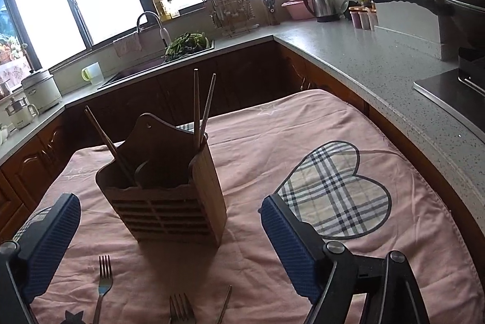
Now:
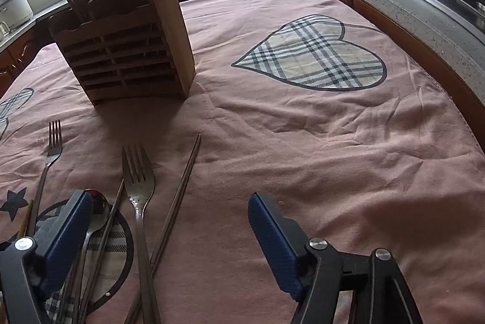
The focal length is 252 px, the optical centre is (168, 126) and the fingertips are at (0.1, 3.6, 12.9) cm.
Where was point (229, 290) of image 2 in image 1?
out of view
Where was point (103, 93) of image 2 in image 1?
[147, 235]
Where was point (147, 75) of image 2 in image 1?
[186, 230]
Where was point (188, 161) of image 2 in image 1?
[221, 308]
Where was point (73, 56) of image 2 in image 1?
[120, 207]
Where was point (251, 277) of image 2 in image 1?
out of view
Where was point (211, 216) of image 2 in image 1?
out of view
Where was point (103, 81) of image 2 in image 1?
[148, 228]
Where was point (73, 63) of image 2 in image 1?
[121, 212]
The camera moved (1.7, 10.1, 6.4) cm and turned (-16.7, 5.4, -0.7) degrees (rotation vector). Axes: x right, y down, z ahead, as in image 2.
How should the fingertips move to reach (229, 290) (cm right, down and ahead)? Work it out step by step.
Same point in image 1: out of view, so can't triangulate
Estimated depth ≈ 12.8 cm
Right of the camera ≈ 3.7 cm
Down from the camera ≈ 10.2 cm
Offset = (right, down, depth) - fingertips = (3.7, 10.2, 12.8) - (0.1, 3.6, 12.9) = (3.6, 6.6, -0.1) cm
Between the fingers? no
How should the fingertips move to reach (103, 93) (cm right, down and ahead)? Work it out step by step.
Same point in image 1: (147, 235)
Lens distortion: too large to triangulate
Estimated depth ≈ 32.5 cm
Right of the camera ≈ -8.6 cm
Down from the camera ≈ -4.4 cm
Offset = (right, down, depth) - fingertips = (-8.6, -4.4, 32.5) - (0.1, 3.6, 12.9) = (-8.7, -8.0, 19.6) cm
Between the fingers? no
